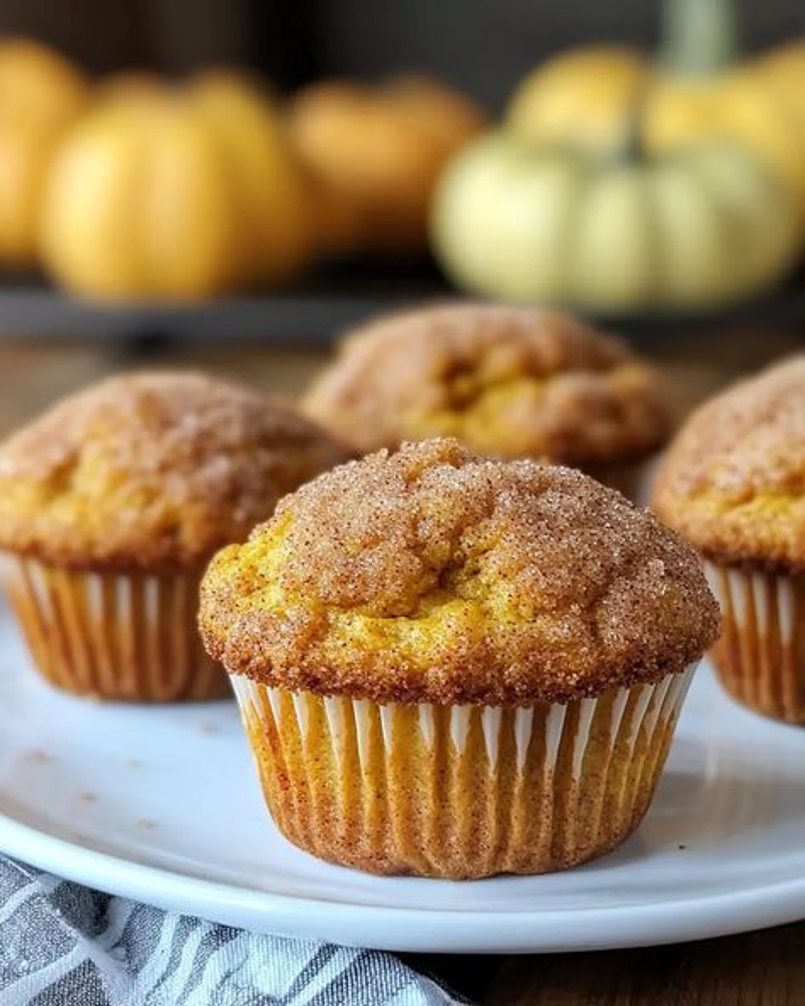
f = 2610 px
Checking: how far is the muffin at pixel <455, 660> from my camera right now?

39.0 centimetres

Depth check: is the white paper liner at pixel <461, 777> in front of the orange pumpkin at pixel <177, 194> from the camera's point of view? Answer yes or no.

yes

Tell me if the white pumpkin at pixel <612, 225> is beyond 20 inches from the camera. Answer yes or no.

yes

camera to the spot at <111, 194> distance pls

73.3 centimetres

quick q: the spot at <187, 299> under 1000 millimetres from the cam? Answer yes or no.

yes

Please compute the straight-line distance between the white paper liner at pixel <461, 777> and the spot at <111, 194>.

36.6 centimetres

